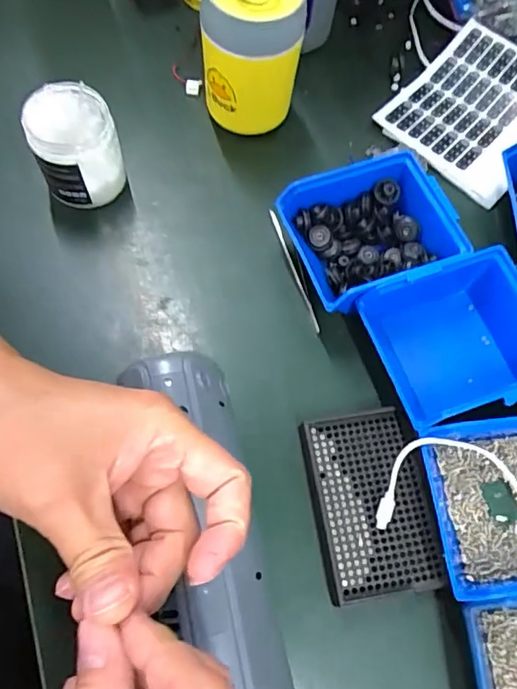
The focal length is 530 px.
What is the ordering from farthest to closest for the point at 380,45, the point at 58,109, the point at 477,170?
the point at 380,45 > the point at 477,170 > the point at 58,109

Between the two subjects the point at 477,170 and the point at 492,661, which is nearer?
the point at 492,661

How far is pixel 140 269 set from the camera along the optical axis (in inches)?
19.23

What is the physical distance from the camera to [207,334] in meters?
0.467

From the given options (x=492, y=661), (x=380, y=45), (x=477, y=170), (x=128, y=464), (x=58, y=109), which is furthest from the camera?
(x=380, y=45)

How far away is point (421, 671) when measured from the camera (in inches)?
14.97

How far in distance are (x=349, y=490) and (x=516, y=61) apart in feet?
1.718

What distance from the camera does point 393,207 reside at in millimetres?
495

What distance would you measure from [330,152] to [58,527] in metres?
0.476

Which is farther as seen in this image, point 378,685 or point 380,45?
point 380,45

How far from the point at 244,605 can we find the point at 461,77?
595 mm

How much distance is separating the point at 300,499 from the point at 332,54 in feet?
1.665

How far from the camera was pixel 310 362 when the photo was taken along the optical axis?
0.462 metres

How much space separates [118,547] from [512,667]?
316 mm

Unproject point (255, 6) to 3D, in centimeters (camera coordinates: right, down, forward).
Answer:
(-0.2, -28.6, 44.5)

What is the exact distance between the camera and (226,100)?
515 millimetres

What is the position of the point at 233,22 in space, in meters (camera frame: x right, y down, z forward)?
(-0.021, -0.271, 0.444)

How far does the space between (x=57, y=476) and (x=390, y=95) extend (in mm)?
551

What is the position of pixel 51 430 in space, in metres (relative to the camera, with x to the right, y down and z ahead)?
(-0.084, 0.035, 0.214)

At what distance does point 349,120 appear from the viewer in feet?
1.874

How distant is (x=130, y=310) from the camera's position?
469 millimetres

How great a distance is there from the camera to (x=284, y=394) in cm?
45.0

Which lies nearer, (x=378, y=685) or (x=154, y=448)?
(x=154, y=448)
